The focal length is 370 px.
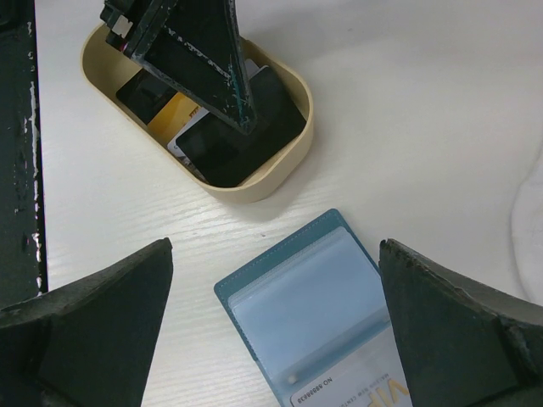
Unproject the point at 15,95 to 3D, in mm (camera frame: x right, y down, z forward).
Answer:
(-233, -99, 336)

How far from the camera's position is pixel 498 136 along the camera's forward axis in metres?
0.262

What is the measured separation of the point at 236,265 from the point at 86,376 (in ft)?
0.599

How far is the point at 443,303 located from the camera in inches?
3.57

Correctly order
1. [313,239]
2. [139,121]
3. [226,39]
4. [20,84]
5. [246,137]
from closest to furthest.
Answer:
[226,39] → [313,239] → [246,137] → [139,121] → [20,84]

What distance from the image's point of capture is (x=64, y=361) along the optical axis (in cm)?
7.5

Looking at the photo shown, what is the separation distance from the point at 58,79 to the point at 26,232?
0.465 ft

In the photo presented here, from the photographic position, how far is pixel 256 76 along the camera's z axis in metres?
0.276

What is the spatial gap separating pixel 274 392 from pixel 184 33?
221 mm

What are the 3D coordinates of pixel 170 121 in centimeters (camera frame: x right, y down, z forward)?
(-8.1, -6.6, 29.6)

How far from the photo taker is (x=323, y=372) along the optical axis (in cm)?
22.7

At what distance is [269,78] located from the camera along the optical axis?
0.274 m

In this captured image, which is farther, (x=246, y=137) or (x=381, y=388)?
(x=246, y=137)

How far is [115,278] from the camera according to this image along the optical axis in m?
0.101

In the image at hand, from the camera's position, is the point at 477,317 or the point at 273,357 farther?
the point at 273,357

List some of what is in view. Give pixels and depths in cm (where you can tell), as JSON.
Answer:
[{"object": "credit cards", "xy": [217, 153], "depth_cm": 27.6}, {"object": "printed card", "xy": [353, 392]}, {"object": "tan oval tray", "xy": [292, 156], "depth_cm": 25.0}]

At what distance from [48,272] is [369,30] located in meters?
0.322

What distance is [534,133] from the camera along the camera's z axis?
10.18 inches
